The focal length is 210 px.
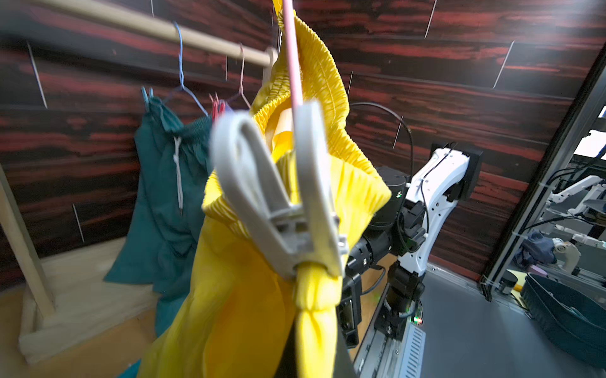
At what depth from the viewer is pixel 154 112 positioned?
0.501 metres

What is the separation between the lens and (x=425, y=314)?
0.611 metres

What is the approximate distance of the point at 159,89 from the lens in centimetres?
61.3

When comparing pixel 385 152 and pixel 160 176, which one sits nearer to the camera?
pixel 160 176

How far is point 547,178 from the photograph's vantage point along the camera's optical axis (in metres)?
0.597

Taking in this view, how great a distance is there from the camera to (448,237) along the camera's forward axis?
2.568 ft

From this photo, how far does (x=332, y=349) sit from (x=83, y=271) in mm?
770

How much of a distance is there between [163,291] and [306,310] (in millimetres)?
573

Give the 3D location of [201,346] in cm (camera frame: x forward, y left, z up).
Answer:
(6.6, 3.4, -4.5)

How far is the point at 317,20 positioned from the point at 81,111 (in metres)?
0.788

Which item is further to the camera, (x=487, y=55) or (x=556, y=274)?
(x=556, y=274)

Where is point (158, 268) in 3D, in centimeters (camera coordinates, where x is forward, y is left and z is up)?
(52.0, 37.2, -17.7)

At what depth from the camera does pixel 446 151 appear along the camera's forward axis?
434 mm

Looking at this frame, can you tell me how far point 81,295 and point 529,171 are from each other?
1213 mm

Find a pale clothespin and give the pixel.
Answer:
[295,225]

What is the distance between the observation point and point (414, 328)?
22.18 inches

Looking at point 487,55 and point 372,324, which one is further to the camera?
point 487,55

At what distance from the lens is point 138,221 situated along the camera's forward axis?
56.3 centimetres
